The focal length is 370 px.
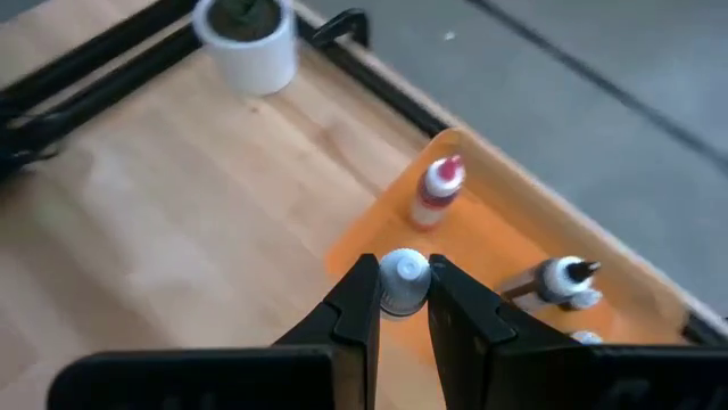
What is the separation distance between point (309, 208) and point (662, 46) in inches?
78.45

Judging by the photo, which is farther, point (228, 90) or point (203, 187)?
point (228, 90)

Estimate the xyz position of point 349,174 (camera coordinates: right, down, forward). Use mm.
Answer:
(-21, -33, 395)

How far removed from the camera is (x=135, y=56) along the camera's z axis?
0.42m

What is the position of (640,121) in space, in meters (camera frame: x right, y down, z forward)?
(1.092, -0.337, 1.463)

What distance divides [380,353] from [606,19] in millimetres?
1980

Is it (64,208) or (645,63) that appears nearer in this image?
(64,208)

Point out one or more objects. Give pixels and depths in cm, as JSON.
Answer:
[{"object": "small white-capped dropper bottle", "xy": [403, 280], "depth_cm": 9.8}, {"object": "shallow orange plastic tray", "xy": [499, 232], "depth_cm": 38.1}]

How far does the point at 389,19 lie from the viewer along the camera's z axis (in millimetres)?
1572

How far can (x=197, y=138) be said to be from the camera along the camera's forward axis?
1.305 ft

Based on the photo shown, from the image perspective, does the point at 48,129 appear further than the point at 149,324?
Yes

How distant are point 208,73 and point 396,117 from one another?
0.23 m

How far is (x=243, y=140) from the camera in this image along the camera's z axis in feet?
1.32

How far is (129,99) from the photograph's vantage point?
16.09 inches

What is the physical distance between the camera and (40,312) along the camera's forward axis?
1.053ft

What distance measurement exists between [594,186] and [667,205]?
274mm

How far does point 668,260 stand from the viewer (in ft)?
4.11

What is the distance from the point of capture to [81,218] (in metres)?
0.35
